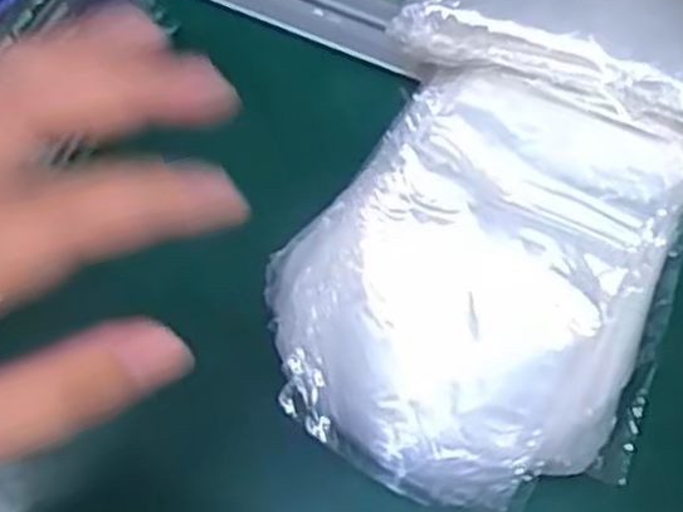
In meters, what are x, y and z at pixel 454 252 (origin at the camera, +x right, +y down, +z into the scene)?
(0.045, -0.001, 0.399)

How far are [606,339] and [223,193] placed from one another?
0.191 m

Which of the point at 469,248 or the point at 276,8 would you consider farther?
the point at 276,8

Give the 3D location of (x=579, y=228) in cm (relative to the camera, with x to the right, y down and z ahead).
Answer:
(9.7, -1.1, 40.3)

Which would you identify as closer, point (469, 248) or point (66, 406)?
point (66, 406)

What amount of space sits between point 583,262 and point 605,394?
0.182ft

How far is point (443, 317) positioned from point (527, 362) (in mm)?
37

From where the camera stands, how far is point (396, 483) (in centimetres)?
36.4

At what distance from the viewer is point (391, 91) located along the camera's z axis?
18.19 inches

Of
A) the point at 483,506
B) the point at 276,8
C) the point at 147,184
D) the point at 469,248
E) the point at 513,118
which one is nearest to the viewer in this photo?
the point at 147,184

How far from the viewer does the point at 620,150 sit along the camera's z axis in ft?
1.438

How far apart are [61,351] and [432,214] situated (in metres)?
0.189

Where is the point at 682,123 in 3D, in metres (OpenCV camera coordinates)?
(0.148, -0.057, 0.425)

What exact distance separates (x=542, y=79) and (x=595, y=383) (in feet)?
0.448

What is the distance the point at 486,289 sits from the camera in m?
0.393

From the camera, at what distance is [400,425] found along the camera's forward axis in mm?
373

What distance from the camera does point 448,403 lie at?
0.377 metres

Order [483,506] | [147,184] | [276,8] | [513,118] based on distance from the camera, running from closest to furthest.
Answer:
[147,184] → [483,506] → [513,118] → [276,8]

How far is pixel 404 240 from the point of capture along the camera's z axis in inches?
15.73

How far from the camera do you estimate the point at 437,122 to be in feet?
1.400

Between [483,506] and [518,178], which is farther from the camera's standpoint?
[518,178]

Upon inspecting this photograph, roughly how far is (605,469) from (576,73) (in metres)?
0.166

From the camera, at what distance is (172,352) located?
10.25 inches
